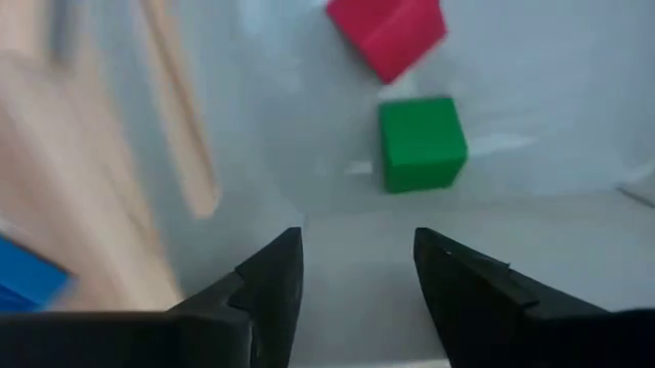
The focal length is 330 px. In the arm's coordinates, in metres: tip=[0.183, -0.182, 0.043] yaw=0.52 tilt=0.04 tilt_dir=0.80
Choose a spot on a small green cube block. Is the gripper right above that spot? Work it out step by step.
Small green cube block: pixel (422, 142)
Going straight down, the gripper lands at: (350, 187)
Offset right in the image ≈ 0.027 m
Offset up in the image ≈ 0.026 m
Image right, in the arm's axes = (cos(yaw), sin(yaw)) = (cos(0.52), sin(0.52)) = (0.868, 0.497)
Image up, in the arm's axes = (-sin(yaw), cos(yaw)) = (-0.497, 0.868)
Move = offset right × image right + offset up × image up = 0.027 × (0.868, 0.497) + 0.026 × (-0.497, 0.868) = (0.011, 0.036) m
Goal = tip + move = (0.183, -0.182) + (0.011, 0.036) = (0.194, -0.146) m
Distance to move = √(0.011² + 0.036²) = 0.038 m
Lined up (within 0.02 m)? 0.038 ≥ 0.02, so no
